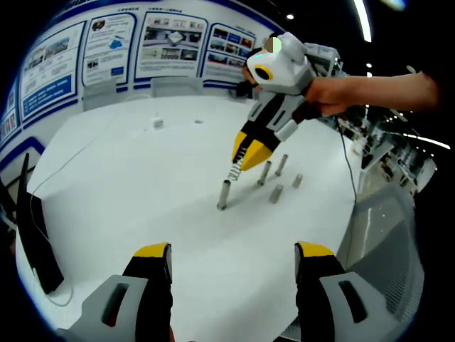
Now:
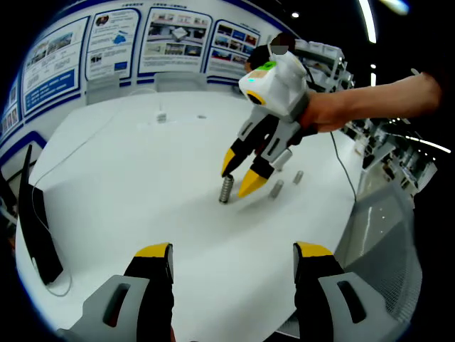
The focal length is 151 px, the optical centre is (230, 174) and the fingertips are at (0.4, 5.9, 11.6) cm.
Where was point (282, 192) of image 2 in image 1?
[282, 196]
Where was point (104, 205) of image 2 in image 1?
[102, 212]
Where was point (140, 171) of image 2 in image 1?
[137, 178]
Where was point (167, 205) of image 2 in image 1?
[165, 211]
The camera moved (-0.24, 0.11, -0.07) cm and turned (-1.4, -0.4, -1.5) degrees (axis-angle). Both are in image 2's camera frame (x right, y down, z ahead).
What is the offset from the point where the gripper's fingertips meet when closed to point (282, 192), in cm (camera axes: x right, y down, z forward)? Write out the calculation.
Same point in image 1: (282, 196)
Lens distortion: small
With the camera's turn undone = (282, 196) rotated by (1.4, 0.4, 1.5) degrees = (282, 194)
Disparity in y = 194 - 192 = 2 px, too small to triangulate
Estimated depth ≈ 31.5 cm
Right of the camera ≈ 11.4 cm
Down from the camera ≈ 4.0 cm
From the fingertips = (right, down, depth) - fingertips = (11.4, 4.0, 31.5) - (0.4, 5.9, 11.6) = (11.0, -1.9, 19.9) cm
Would the fingertips close on that exact spot? no
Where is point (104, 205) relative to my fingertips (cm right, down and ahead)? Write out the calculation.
Same point in image 1: (102, 212)
Lens distortion: too large to triangulate
Estimated depth ≈ 18.8 cm
Right of the camera ≈ -21.8 cm
Down from the camera ≈ 5.3 cm
From the fingertips = (right, down, depth) - fingertips = (-21.8, 5.3, 18.8) - (0.4, 5.9, 11.6) = (-22.2, -0.6, 7.2) cm
Would the fingertips close on that exact spot? no
